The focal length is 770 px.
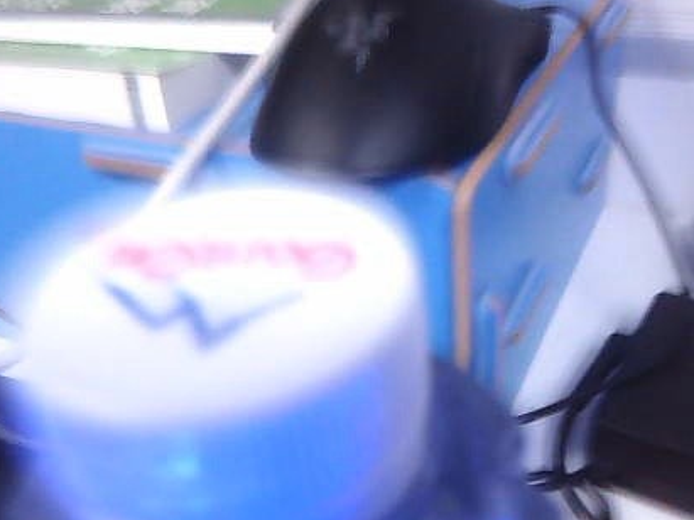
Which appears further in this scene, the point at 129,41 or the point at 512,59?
the point at 129,41

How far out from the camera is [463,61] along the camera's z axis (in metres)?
0.218

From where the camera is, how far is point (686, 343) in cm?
26.0

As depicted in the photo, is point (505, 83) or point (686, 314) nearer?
point (505, 83)

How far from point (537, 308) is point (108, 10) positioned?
0.211m

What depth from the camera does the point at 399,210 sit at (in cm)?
20.8

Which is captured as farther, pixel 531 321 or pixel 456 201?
pixel 531 321

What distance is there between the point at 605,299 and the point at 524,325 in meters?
0.073

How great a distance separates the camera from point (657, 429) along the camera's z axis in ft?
0.764

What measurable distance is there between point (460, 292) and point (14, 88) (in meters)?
0.175

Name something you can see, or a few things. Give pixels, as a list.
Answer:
- white cap (215, 333)

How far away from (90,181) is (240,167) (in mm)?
67

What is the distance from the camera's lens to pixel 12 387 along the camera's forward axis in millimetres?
287

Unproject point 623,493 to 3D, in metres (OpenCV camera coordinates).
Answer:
(0.087, 0.073, 0.243)

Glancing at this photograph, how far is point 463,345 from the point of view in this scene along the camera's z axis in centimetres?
22.2

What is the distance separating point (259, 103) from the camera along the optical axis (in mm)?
223

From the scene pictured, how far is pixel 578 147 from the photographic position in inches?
11.77

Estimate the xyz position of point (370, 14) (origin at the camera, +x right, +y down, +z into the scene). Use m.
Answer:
(0.006, -0.067, 0.213)
